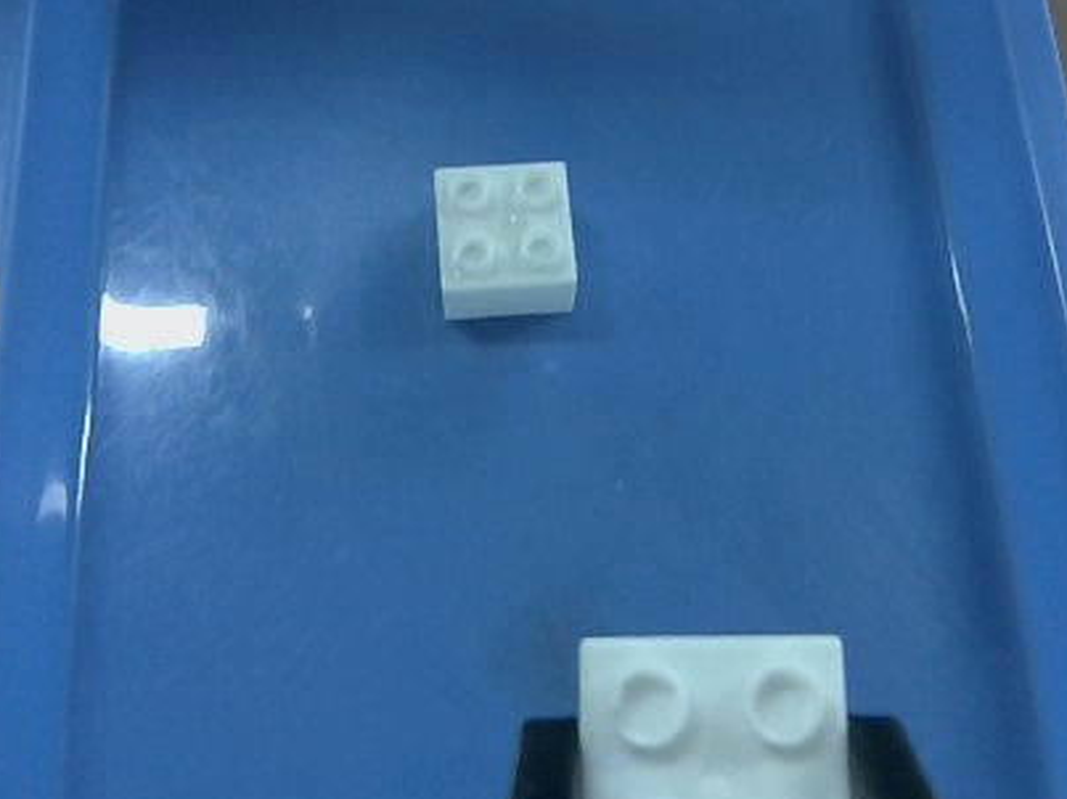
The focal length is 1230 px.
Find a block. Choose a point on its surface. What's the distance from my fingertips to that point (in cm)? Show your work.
Where the fingertips would meet: at (710, 795), depth ≈ 16.0 cm
Block: at (710, 736), depth ≈ 14.7 cm
Forward = object depth - fingertip depth = 14.7 - 16.0 = -1.3 cm
Right of the fingertips ≈ -0.1 cm
Down from the fingertips ≈ -1.2 cm
Total distance = sqrt(forward^2 + right^2 + down^2) = sqrt((-1.3)^2 + (-0.1)^2 + (-1.2)^2) = 1.8 cm
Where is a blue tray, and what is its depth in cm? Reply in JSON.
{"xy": [271, 535], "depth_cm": 28.1}
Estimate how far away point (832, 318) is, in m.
0.314
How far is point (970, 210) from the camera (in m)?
0.320
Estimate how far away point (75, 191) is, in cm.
30.0
